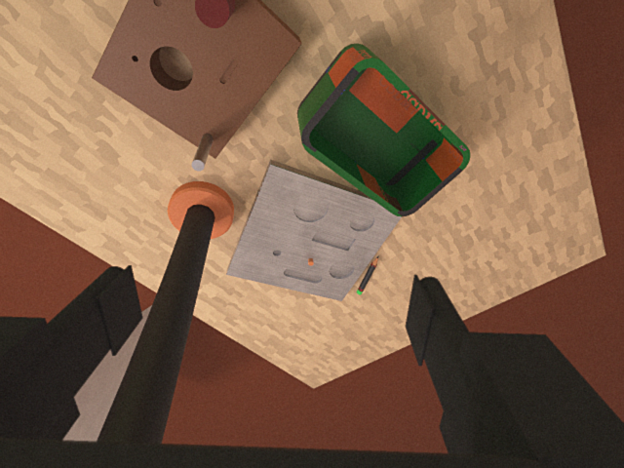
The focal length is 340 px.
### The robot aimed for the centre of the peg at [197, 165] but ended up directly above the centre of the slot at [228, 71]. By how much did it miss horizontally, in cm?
Around 7.9 centimeters.

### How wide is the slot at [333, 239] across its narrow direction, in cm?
Around 2.6 centimeters.

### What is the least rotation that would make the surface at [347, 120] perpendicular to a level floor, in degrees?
Around 90°.

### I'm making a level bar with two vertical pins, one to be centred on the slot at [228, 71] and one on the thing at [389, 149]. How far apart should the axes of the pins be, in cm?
Around 18.8 centimeters.

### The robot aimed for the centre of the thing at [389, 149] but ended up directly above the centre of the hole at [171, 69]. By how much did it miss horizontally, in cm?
Around 24.2 centimeters.

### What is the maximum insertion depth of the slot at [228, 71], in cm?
Around 0.3 centimeters.

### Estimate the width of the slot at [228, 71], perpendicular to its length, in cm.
Around 0.7 centimeters.

